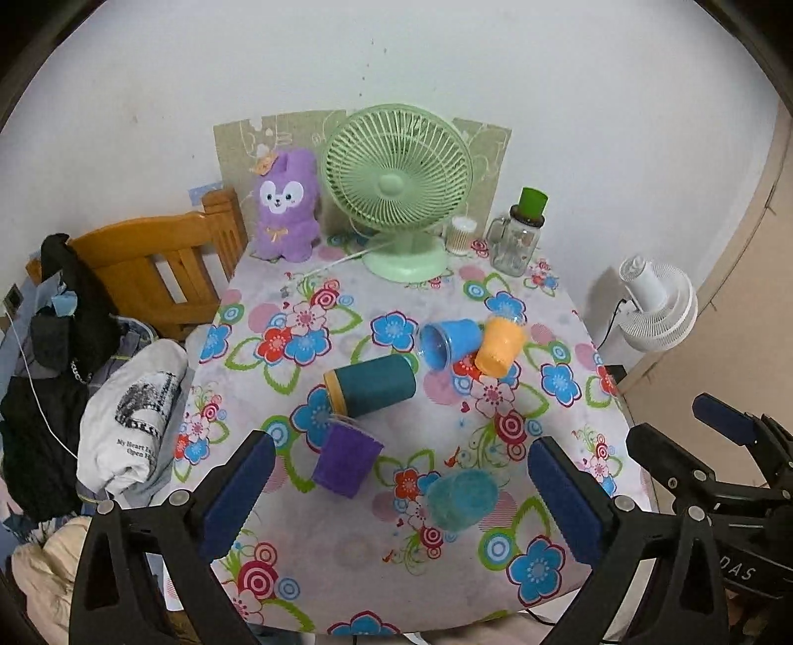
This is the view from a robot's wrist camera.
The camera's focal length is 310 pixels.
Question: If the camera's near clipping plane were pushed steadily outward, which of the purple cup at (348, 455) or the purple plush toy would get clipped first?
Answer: the purple cup

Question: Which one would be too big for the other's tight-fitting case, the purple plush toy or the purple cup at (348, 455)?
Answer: the purple plush toy

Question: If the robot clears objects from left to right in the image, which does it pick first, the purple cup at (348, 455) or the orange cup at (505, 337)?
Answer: the purple cup

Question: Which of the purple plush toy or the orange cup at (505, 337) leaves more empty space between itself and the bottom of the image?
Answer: the purple plush toy

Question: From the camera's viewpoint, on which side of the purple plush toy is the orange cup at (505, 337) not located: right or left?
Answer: left

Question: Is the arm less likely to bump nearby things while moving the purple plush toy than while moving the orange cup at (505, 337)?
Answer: no

